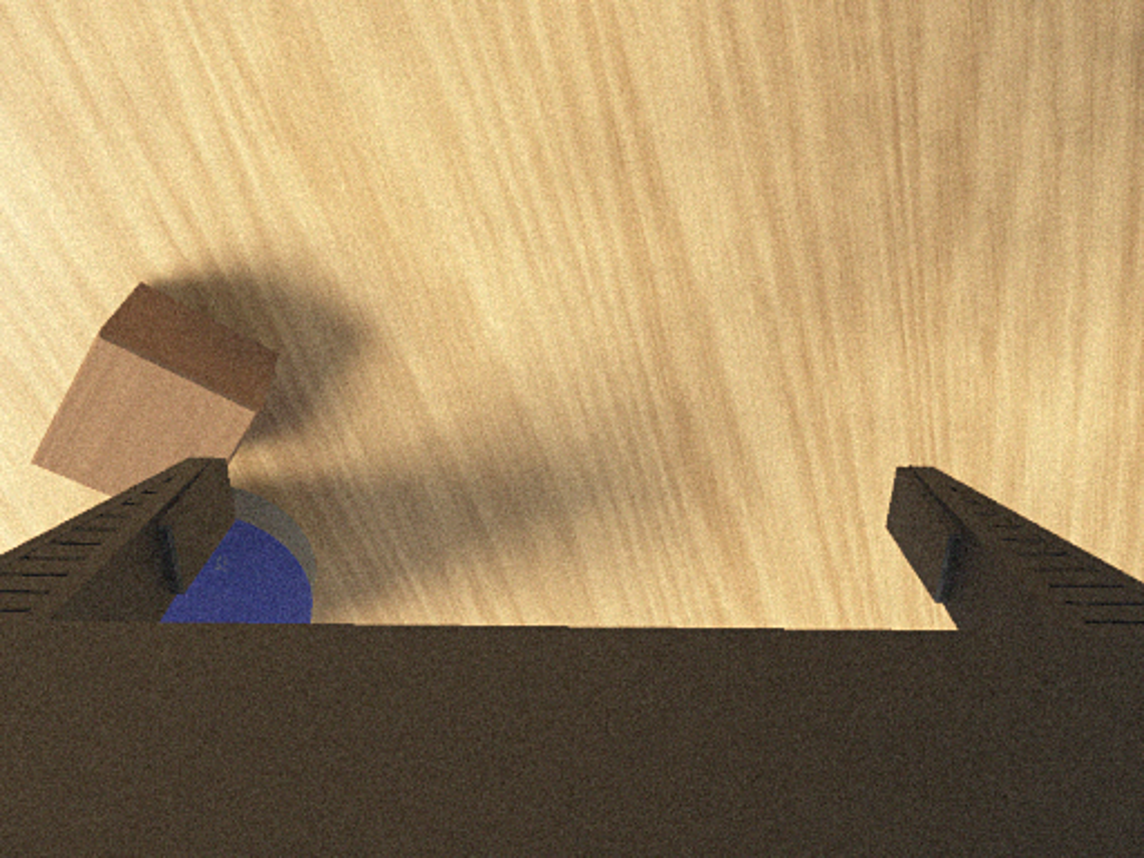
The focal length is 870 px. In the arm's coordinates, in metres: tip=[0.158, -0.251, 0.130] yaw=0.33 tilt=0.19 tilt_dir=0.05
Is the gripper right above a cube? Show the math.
Cube: pixel (155, 396)
Where the gripper would land: (496, 297)
Error right in the image ≈ -0.079 m
Error up in the image ≈ -0.008 m
Image right, in the arm's axes = (cos(yaw), sin(yaw)) = (cos(0.33), sin(0.33)) = (0.946, 0.324)
Image up, in the arm's axes = (-sin(yaw), cos(yaw)) = (-0.324, 0.946)
Move = error right * image right + error up * image up = -0.079 * (0.946, 0.324) + (-0.008) * (-0.324, 0.946) = (-0.072, -0.033) m
Target = tip + move = (0.158, -0.251) + (-0.072, -0.033) = (0.086, -0.284) m
Distance to move = sqrt((-0.072)^2 + (-0.033)^2) = 0.079 m
Lined up (within 0.02 m)? 0.079 >= 0.02, so no
